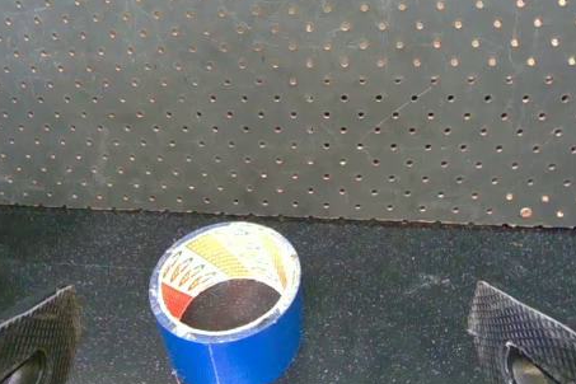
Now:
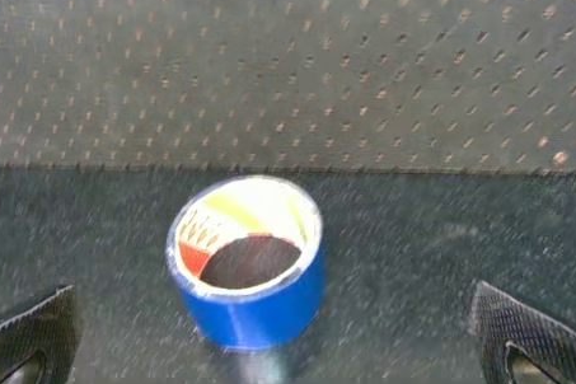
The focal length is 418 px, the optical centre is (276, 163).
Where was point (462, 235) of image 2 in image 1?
[435, 285]
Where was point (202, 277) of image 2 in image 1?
[183, 319]
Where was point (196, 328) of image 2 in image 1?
[173, 373]
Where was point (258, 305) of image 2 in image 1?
[238, 346]
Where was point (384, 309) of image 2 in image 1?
[360, 356]
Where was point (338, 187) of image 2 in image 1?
[318, 235]
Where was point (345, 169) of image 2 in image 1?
[324, 218]
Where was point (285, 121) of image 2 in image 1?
[269, 170]
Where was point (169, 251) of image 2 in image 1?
[152, 291]
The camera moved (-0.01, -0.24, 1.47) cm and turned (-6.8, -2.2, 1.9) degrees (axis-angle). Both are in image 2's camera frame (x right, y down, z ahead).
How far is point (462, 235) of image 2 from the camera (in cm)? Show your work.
Same point in image 1: (435, 285)
Lens distortion: small
With the camera's turn undone = (435, 285) rotated by (6.8, 2.2, -1.9) degrees = (452, 229)
Shift in x = 452 - 462 = -10 px
Pixels from centre = 452 - 276 = 176 px
Depth = (focal length · move right - pixels from centre · move ahead) / shift = (418 · (-0.01) - 176 · 1.47) / (-10) = (-4.18 - 258.72) / (-10) = -262.9 / (-10) = 26.3 cm
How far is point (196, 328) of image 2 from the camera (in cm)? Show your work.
Same point in image 1: (173, 373)
Lens distortion: small
With the camera's turn undone = (173, 373) rotated by (6.8, 2.2, -1.9) degrees = (200, 315)
Shift in y = 315 - 328 = -13 px
Pixels from centre = 315 - 163 = 152 px
Depth = (focal length · move down - pixels from centre · move ahead) / shift = (418 · (-0.24) - 152 · 1.47) / (-13) = (-100.32 - 223.44) / (-13) = -323.76 / (-13) = 24.9 cm
